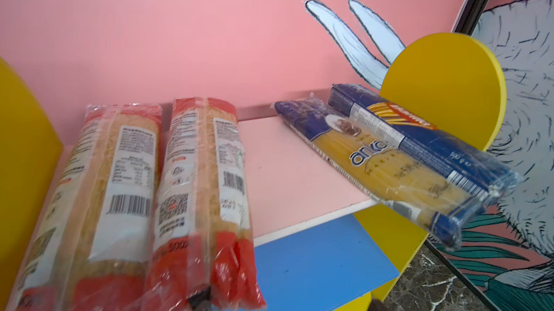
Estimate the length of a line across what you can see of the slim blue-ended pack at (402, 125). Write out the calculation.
Real size ≈ 26.1 cm
Opposite edges: (337, 84), (509, 193)
Size in pixels = √((509 − 337)² + (193 − 84)²) = 204 px
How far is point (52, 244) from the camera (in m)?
0.154
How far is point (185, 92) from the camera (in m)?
0.411
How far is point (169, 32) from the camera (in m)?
0.357
